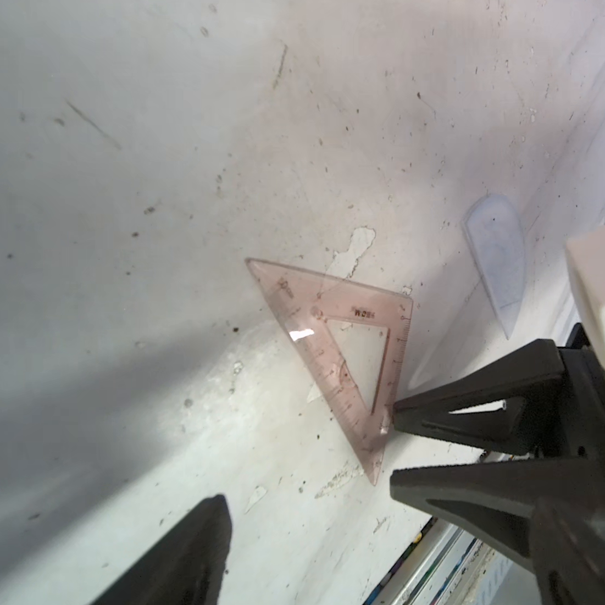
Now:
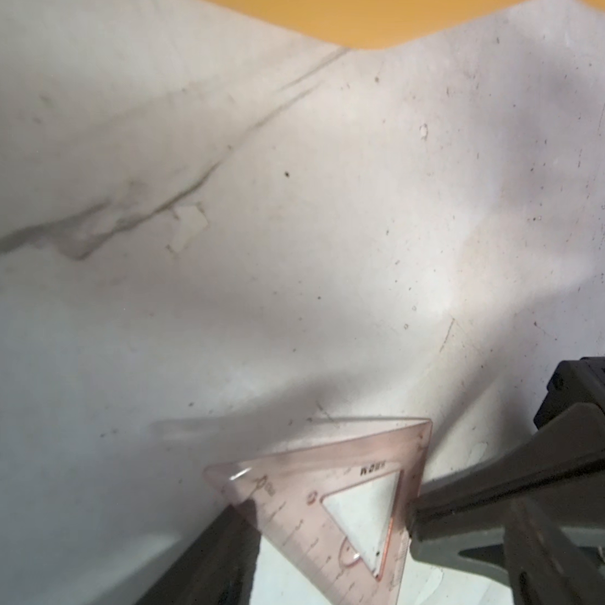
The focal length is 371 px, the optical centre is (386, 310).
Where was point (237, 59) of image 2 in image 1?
out of view
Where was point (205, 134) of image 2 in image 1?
out of view
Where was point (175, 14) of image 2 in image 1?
out of view
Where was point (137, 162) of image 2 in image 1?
out of view
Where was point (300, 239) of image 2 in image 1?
out of view
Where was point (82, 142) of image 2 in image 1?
out of view
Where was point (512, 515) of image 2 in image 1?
on the gripper
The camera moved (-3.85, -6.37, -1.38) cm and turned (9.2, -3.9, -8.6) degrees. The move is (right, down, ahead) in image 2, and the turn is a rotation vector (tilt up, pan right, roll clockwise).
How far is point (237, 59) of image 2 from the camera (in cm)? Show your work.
Same point in image 1: out of view, so can't triangulate
Estimated depth: about 7.8 cm
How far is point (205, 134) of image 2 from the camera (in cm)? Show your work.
Same point in image 1: out of view, so can't triangulate
Estimated depth: about 7.7 cm
